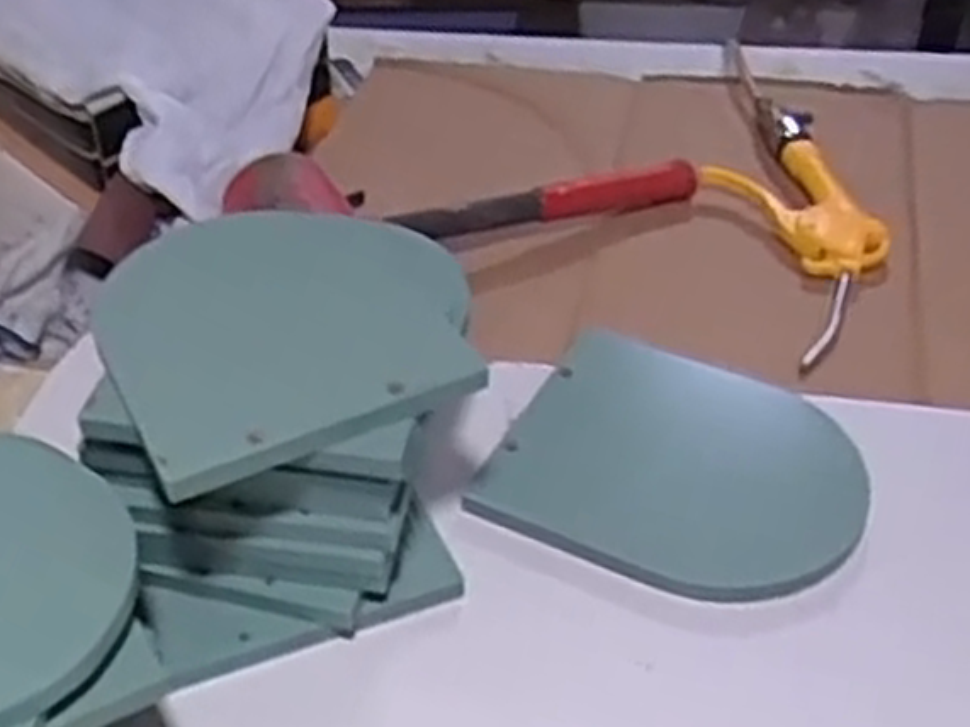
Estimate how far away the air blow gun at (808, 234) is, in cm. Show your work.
Opposite edges: (695, 165), (809, 374)
Actual span: about 15.3 cm
Span in pixels = sqrt((809 - 695)^2 + (374 - 165)^2) = 238 px
Focal length: about 1330 px
Depth = focal length * actual span / span in pixels = 1330 * 15.3 / 238 = 85.5 cm
